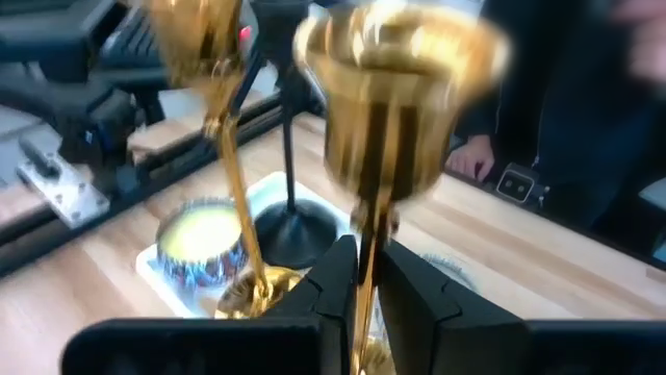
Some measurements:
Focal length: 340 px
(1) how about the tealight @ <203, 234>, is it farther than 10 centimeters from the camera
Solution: Yes.
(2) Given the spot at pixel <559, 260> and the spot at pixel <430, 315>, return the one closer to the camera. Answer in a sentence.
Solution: Measured from the camera, the closer of the spot at pixel <559, 260> and the spot at pixel <430, 315> is the spot at pixel <430, 315>.
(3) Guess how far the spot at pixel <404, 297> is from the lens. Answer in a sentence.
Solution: The range from the camera to the spot at pixel <404, 297> is 7.5 centimeters.
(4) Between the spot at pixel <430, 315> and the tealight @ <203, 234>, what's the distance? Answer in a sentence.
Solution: The distance of the spot at pixel <430, 315> from the tealight @ <203, 234> is about 22.0 centimeters.
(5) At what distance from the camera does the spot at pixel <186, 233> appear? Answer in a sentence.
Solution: From the lens, the spot at pixel <186, 233> is about 24.9 centimeters away.
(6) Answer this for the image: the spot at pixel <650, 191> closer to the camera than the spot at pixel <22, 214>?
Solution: No.
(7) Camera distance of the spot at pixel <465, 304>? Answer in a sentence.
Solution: In camera coordinates, the spot at pixel <465, 304> has a depth of 6.3 centimeters.
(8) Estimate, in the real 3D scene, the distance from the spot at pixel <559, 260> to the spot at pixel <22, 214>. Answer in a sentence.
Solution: The Euclidean distance from the spot at pixel <559, 260> to the spot at pixel <22, 214> measures 75.6 centimeters.
